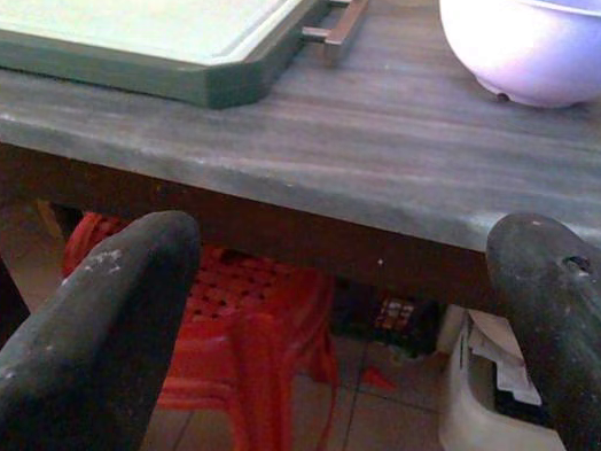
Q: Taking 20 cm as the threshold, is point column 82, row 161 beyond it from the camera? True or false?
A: true
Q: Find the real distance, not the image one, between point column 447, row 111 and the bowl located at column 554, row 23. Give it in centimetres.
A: roughly 6.8 cm
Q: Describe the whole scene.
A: A grey, wood-patterned tabletop holds a pale bowl on the right and a flat white board or tray with a dark green edge on the left. Below the table are a red plastic stool, a whitish container with things in it and a tiled floor. Two dark gripper fingers reach in from the lower left and lower right.
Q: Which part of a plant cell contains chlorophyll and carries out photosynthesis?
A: The chloroplast contains chlorophyll and carries out photosynthesis.
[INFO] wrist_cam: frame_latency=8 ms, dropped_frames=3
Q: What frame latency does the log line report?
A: The log line reports a frame latency of 8 ms.
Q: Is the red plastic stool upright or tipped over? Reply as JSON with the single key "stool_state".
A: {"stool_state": "upright"}
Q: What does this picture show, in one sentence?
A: It shows two dark gripper fingers in front of a grey table with a pale bowl and a green-edged board or tray on it, and a red plastic stool underneath.
